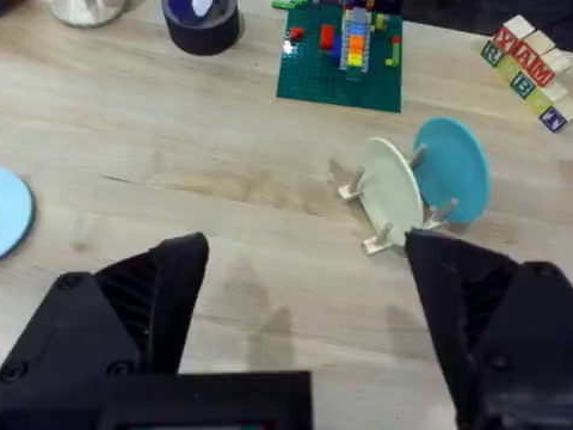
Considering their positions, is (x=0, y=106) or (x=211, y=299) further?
(x=0, y=106)

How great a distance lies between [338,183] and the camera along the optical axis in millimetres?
516

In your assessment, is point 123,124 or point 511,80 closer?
point 123,124

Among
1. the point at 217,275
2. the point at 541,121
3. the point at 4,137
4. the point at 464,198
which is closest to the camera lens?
the point at 464,198

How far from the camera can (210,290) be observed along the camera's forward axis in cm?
46.7

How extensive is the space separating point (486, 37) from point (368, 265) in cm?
38.1

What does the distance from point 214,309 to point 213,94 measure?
267 mm

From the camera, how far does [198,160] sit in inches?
20.42

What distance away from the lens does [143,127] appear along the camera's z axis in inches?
20.93

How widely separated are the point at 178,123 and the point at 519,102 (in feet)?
1.458

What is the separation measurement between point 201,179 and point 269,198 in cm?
8.2

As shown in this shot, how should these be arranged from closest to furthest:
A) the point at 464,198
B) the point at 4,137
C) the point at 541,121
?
the point at 464,198, the point at 4,137, the point at 541,121

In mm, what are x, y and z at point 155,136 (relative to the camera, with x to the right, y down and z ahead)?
(-156, -94, 528)

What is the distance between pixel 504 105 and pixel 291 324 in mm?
397

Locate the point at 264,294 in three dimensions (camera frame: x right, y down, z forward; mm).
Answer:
(-23, 85, 468)

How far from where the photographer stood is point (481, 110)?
0.560 meters

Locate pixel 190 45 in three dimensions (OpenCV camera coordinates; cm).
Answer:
(-12.1, -21.5, 55.6)

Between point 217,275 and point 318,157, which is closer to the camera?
point 217,275

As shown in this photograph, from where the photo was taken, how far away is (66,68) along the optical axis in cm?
55.6

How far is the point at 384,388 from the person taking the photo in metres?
0.439

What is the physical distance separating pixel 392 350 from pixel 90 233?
346mm

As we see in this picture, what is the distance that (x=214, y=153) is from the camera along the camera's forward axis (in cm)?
52.2

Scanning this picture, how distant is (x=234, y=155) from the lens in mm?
523
